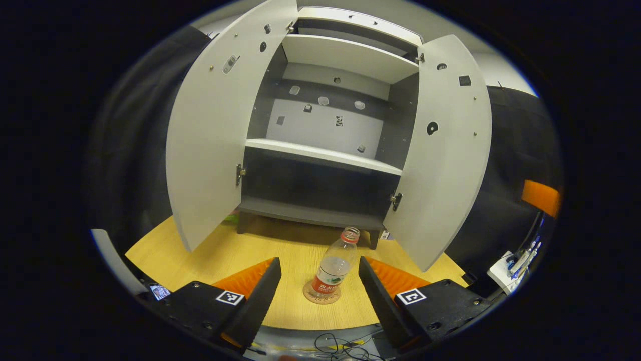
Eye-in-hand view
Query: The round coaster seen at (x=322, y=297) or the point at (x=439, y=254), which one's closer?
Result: point at (x=439, y=254)
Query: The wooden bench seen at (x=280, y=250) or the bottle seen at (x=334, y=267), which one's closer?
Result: bottle
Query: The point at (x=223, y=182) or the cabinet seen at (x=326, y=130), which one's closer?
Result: point at (x=223, y=182)
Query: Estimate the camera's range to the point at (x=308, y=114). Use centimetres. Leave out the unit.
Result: 61.6
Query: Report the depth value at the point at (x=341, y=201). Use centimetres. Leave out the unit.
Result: 56.9
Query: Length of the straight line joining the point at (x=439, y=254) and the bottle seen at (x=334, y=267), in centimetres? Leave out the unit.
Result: 21.7
